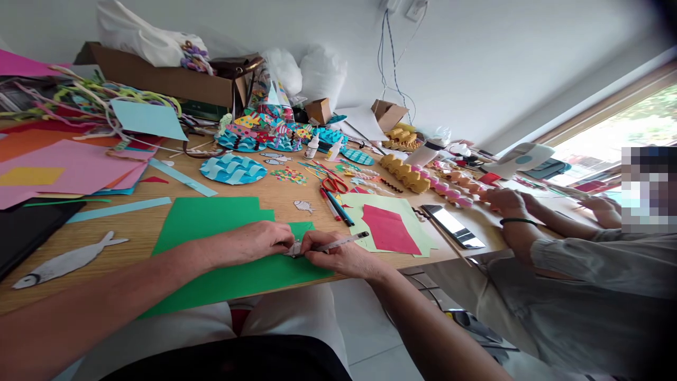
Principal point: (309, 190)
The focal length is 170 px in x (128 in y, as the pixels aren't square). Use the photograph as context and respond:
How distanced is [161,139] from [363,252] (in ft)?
1.772

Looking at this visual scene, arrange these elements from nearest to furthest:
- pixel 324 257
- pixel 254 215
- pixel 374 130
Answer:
pixel 324 257, pixel 254 215, pixel 374 130

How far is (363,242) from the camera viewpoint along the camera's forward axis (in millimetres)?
325

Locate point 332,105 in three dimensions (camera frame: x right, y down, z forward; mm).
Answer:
(131, -636, 937)

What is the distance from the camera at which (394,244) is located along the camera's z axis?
338mm

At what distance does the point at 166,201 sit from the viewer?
0.284 metres

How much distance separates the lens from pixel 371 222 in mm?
374

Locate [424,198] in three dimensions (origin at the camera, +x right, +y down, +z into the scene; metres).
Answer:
(0.375, 0.038, 0.540)

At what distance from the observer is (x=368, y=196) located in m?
0.449

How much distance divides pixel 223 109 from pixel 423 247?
0.761 metres

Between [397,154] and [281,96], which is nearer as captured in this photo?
[281,96]

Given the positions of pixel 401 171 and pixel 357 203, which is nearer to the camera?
pixel 357 203

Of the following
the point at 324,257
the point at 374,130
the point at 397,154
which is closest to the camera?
the point at 324,257

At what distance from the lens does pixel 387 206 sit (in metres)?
0.431

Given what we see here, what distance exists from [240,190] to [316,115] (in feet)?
2.316

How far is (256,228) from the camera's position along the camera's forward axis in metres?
0.209

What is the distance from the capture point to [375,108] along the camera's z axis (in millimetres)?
1016

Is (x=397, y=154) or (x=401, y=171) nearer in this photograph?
(x=401, y=171)

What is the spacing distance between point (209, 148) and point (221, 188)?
0.636 feet

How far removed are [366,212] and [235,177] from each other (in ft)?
1.044

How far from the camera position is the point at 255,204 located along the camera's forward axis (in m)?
0.333

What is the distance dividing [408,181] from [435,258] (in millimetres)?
334

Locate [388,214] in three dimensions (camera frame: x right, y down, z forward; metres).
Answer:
(0.195, 0.082, 0.409)
